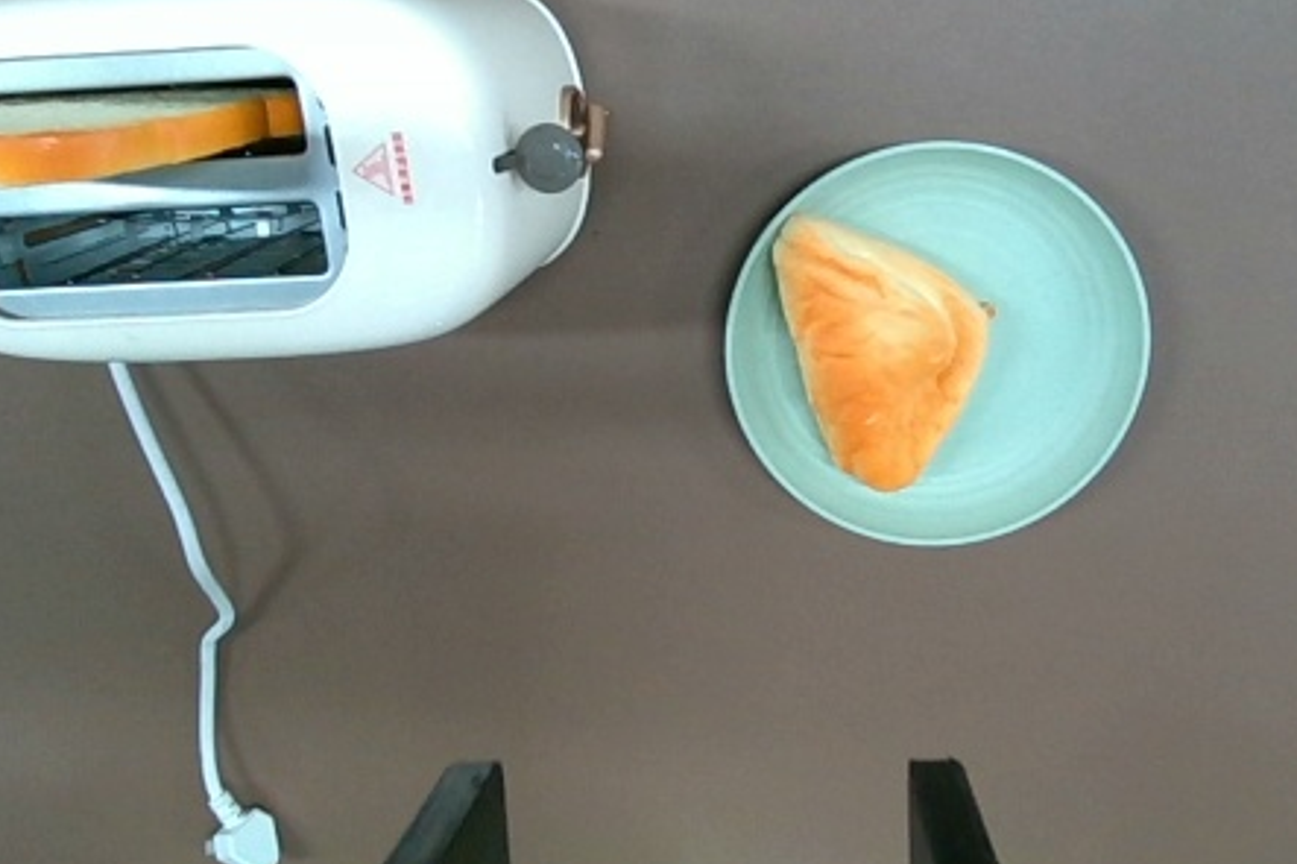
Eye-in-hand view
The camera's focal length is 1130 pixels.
distance between the plate located at (1067, 426) and the toaster located at (221, 162): 38.6 centimetres.
farther from viewpoint the plate located at (1067, 426) vs the button located at (551, 153): The plate.
the plate located at (1067, 426) est. width: 20.3 centimetres.
